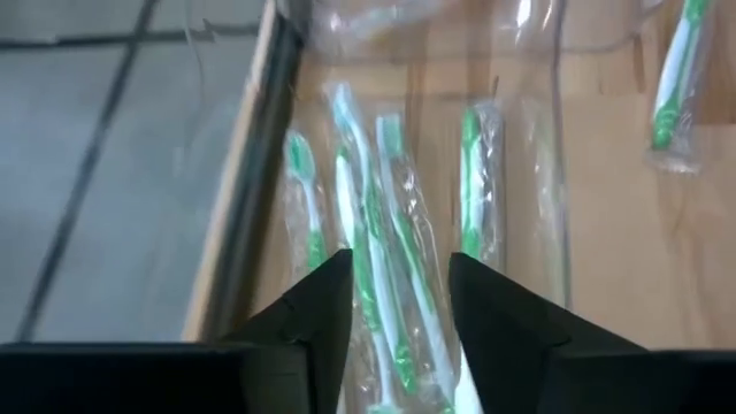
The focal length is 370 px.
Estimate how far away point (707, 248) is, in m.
0.186
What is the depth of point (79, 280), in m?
1.299
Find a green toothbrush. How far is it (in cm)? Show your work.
Location: (675, 78)
Edge pixels: (662, 69), (691, 77)
Apparent size = √((691 - 662)² + (77 - 69)²) = 30 px
Real size ≈ 1.7 cm
Distance from the camera = focal length × real size / apparent size = 370 × 1.7 / 30 = 21.0 cm
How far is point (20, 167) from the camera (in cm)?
158.0
